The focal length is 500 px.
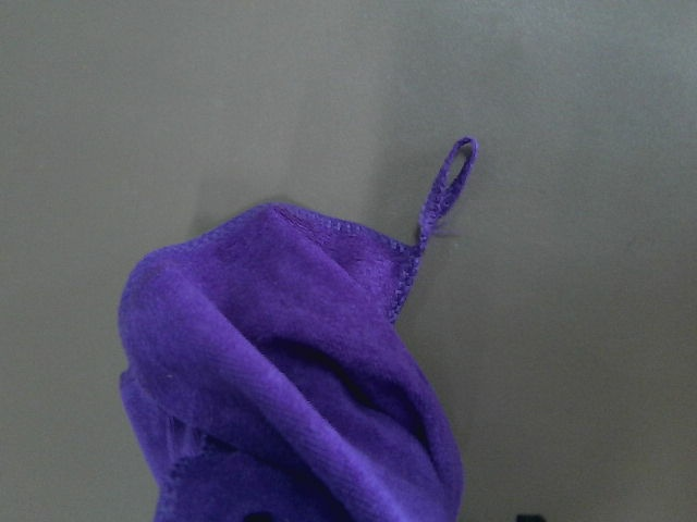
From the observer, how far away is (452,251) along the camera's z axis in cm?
20.1

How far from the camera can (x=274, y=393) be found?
0.528 ft

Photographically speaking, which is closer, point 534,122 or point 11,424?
point 534,122

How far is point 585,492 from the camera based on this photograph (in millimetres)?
196

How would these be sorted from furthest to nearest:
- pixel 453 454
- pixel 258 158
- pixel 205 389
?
pixel 258 158, pixel 453 454, pixel 205 389

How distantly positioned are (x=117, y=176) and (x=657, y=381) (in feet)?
0.773

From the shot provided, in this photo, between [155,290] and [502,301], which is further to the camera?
[502,301]

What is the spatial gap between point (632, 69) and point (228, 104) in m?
0.160

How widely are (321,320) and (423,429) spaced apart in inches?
2.18

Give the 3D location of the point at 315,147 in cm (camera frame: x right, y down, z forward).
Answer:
(-1.4, -4.6, 20.7)

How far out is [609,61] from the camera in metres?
0.192

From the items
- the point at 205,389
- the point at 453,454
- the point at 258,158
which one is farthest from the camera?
the point at 258,158

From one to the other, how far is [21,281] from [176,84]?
0.114 meters

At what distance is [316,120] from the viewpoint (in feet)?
0.679

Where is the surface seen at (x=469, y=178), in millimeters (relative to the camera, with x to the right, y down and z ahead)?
(48, -32, 199)

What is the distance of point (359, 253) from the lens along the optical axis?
200mm

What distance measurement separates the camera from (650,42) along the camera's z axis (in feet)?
0.623

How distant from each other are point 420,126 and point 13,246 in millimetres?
188

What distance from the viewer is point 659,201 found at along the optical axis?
19.1 cm

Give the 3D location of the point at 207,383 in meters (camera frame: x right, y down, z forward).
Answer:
(-0.047, 0.041, 0.168)

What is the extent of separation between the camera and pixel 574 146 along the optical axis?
0.637 feet

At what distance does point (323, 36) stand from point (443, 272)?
0.108 meters
